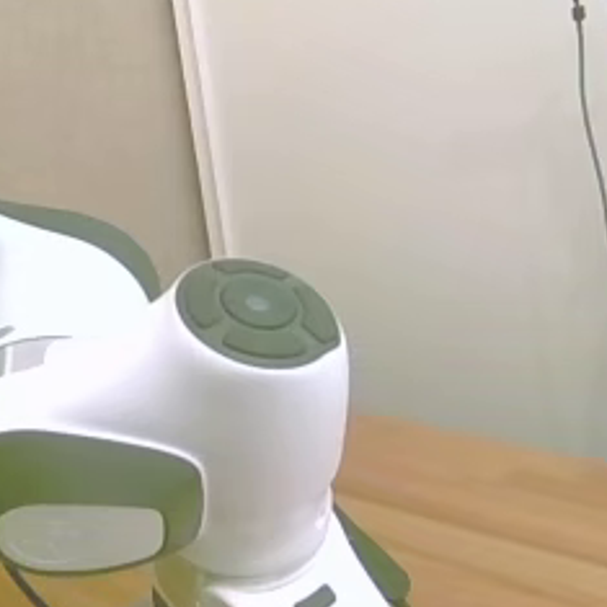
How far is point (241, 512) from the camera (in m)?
0.44
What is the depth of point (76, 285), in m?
0.46
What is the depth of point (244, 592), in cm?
46.7
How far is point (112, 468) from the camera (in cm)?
39.9
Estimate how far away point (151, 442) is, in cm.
40.6
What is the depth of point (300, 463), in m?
0.43
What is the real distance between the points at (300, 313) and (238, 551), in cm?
12.0
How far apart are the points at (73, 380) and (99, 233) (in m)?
0.11
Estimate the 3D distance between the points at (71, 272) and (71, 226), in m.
0.04
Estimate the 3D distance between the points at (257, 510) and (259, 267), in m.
0.10
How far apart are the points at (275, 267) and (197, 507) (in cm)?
10.6
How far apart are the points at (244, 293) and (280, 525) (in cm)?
11.2
